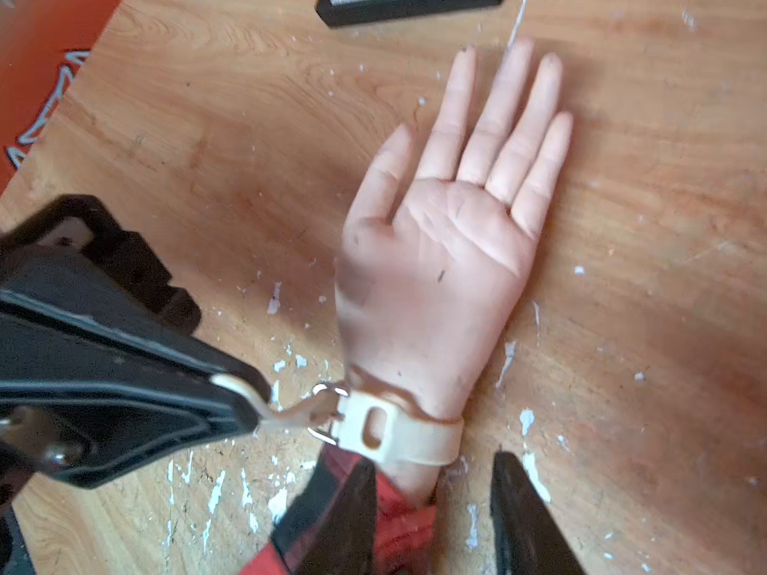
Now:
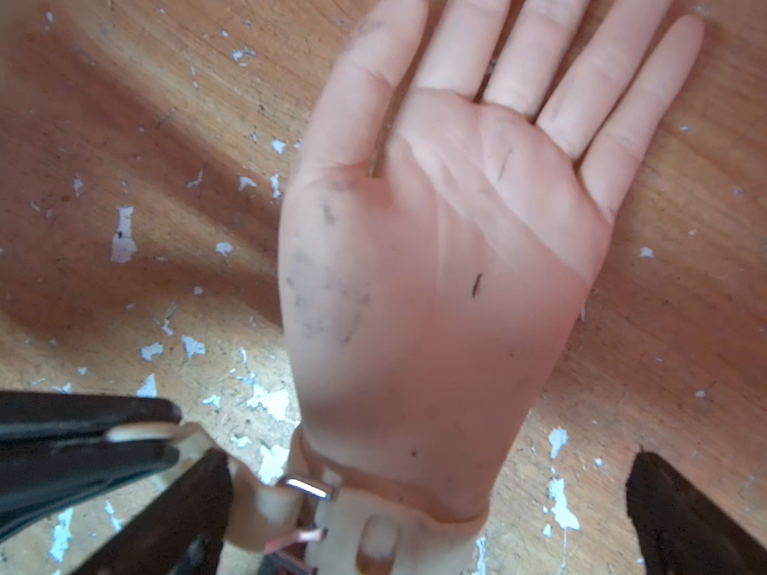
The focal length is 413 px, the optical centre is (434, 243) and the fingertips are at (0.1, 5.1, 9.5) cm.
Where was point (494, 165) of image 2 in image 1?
[453, 211]
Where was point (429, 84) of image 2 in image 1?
[420, 176]
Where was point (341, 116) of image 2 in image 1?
[367, 193]
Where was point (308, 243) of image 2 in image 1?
[345, 256]
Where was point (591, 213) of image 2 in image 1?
[515, 231]
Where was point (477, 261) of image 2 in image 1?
[442, 263]
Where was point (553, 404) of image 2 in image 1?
[521, 389]
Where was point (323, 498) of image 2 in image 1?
[344, 396]
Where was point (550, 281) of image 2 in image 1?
[487, 271]
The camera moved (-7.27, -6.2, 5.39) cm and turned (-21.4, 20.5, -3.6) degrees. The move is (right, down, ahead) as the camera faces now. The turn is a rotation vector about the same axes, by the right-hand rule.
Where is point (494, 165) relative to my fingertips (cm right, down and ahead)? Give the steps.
Match in image 1: (453, 211)
Lens distortion: small
With the camera's turn undone = (453, 211) rotated by (21.4, -20.5, 3.6) degrees = (300, 31)
Shift in x = 300 − 494 = -194 px
Pixels from centre = 300 − 434 = -134 px
Depth = (focal length × move right − pixels from centre × move ahead) / shift = (413 × (-7.27) − (-134) × 5.39) / (-194) = (-3002.51 − (-722.26)) / (-194) = -2280.25 / (-194) = 11.8 cm
Right of the camera = (x − centre x) × depth / focal length = (494 − 434) × 11.8 / 413 = 1.7 cm
Down from the camera = (y − centre y) × depth / focal length = (165 − 243) × 11.8 / 413 = -2.2 cm
From the fingertips = (right, down, depth) − fingertips = (1.7, -2.2, 11.8) − (0.1, 5.1, 9.5) = (1.6, -7.3, 2.3) cm
If I closed now, would that point be between the fingertips? no
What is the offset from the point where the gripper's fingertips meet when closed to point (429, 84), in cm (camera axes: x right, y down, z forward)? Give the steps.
Match in image 1: (420, 176)
Lens distortion: small
With the camera's turn undone = (420, 176) rotated by (21.4, -20.5, 3.6) degrees = (258, -24)
Shift in x = 258 − 429 = -171 px
Pixels from centre = 258 − 434 = -176 px
Depth = (focal length × move right − pixels from centre × move ahead) / shift = (413 × (-7.27) − (-176) × 5.39) / (-171) = (-3002.51 − (-948.64)) / (-171) = -2053.87 / (-171) = 12.0 cm
Right of the camera ≈ -0.1 cm
Down from the camera ≈ -4.3 cm
From the fingertips = (right, down, depth) − fingertips = (-0.1, -4.3, 12.0) − (0.1, 5.1, 9.5) = (-0.2, -9.4, 2.5) cm
If I closed now, would that point be between the fingertips? no
